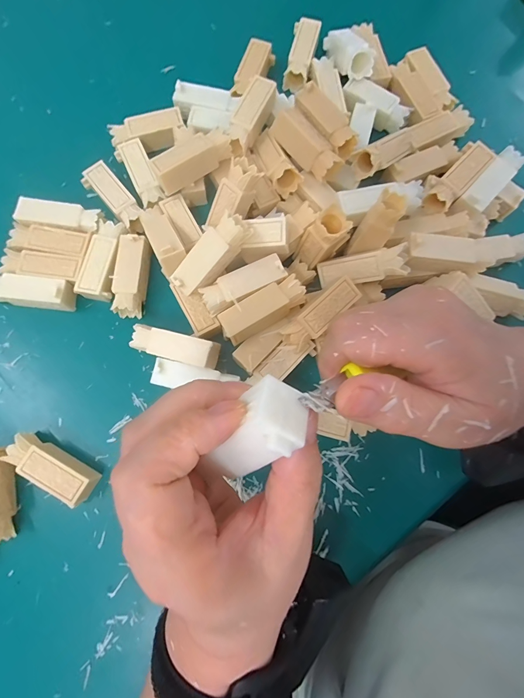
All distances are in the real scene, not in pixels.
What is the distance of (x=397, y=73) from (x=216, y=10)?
18.8cm

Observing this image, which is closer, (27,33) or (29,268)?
(29,268)

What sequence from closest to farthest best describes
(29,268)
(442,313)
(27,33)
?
(442,313)
(29,268)
(27,33)

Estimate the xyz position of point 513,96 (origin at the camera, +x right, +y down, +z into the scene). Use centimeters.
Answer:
(23.3, -23.4, 30.1)

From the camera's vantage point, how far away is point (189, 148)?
0.787ft

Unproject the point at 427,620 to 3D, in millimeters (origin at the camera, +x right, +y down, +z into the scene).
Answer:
(94, 154, 185)

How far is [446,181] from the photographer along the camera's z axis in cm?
24.4

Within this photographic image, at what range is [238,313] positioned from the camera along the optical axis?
22.1 centimetres

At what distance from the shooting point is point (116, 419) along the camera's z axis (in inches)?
9.57

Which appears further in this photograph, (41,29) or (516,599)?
(41,29)

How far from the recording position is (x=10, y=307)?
0.846 ft

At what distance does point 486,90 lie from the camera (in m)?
0.303

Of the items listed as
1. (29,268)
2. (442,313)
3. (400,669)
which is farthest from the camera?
(29,268)

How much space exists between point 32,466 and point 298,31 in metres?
0.414

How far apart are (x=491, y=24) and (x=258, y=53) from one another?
0.814 feet

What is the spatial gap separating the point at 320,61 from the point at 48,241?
10.93 inches

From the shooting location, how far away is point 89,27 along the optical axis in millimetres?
311

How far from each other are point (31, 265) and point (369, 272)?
251 millimetres

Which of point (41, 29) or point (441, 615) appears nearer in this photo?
point (441, 615)

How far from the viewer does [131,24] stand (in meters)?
0.311

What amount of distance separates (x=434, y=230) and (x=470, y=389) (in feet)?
0.544

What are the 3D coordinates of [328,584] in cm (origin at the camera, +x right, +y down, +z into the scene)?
(3.9, 13.8, 19.0)

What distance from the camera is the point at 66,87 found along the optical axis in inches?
11.83
